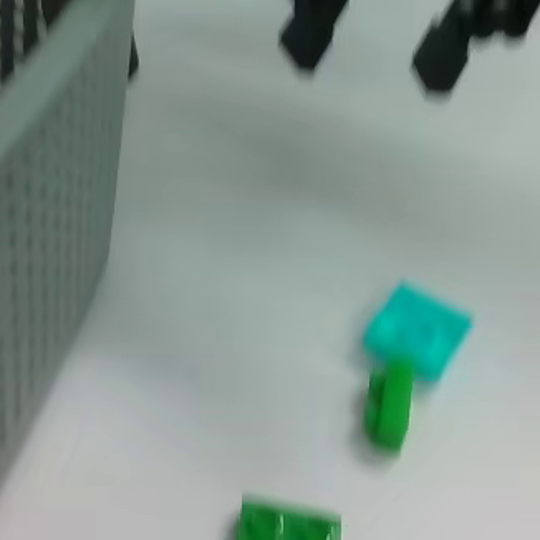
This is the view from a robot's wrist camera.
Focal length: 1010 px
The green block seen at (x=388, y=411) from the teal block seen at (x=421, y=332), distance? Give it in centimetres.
~4.7 cm
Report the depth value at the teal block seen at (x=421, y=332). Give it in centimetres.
~37.8 cm
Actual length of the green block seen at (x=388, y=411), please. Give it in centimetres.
~3.1 cm
